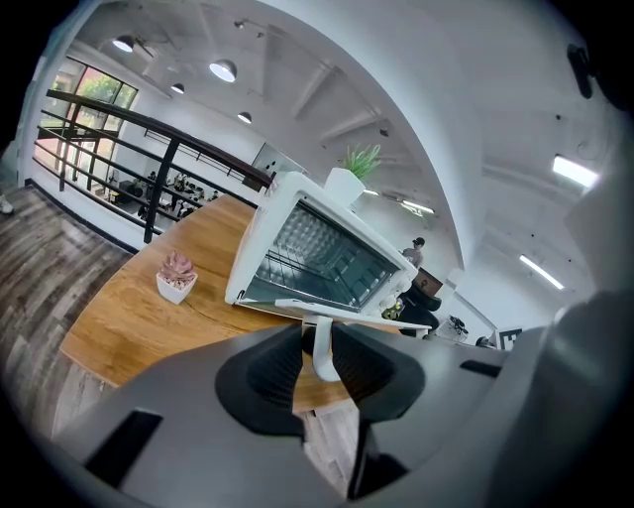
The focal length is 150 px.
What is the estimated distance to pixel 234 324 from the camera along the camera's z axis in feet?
0.78

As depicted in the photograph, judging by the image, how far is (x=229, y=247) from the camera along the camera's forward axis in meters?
0.42

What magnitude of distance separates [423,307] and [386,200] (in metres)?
5.69

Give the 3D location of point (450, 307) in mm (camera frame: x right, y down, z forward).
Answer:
(3870, 1611, 3271)

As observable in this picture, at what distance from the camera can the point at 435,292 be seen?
370.8cm

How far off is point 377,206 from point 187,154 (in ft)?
24.30

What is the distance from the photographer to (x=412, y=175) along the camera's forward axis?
3.52 metres

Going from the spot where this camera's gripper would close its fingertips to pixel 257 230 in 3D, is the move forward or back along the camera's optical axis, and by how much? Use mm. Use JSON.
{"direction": "forward", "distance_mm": 93}

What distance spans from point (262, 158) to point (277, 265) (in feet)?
20.04

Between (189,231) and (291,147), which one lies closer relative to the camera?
(189,231)

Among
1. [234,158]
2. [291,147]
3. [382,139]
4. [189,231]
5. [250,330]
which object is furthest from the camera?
[291,147]

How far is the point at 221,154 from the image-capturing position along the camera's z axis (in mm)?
786

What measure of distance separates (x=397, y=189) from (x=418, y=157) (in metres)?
3.92

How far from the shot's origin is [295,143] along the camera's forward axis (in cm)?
466.8

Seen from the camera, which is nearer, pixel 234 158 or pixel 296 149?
pixel 234 158

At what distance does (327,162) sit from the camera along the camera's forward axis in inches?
217.04

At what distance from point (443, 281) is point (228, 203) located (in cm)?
532.1

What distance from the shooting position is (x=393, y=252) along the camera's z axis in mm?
300

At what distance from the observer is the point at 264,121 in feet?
12.93

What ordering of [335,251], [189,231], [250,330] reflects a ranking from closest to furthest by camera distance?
1. [250,330]
2. [189,231]
3. [335,251]

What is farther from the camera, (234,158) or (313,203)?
(234,158)

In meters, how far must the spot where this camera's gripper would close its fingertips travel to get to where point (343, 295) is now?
0.39

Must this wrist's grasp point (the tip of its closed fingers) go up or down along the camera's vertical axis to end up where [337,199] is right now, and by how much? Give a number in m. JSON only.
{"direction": "up", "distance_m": 0.135}

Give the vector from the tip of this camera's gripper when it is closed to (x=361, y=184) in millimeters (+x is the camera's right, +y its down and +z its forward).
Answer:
(67, -162, 116)

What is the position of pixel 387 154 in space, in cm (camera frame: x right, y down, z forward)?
(203.5, -269.2, 351.4)

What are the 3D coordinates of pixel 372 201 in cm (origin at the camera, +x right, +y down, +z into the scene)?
(250.0, -210.4, 603.8)

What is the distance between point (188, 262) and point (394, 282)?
44.5 cm
